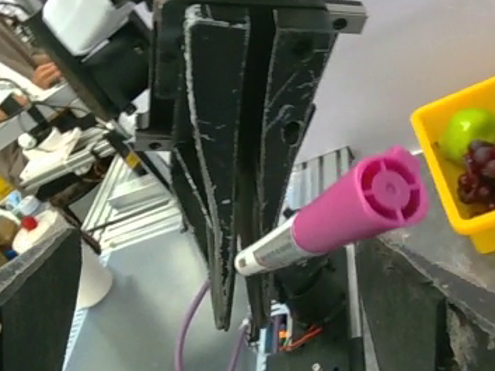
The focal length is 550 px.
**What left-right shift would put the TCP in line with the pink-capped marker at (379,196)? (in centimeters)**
Looks like 2.4 cm to the right.

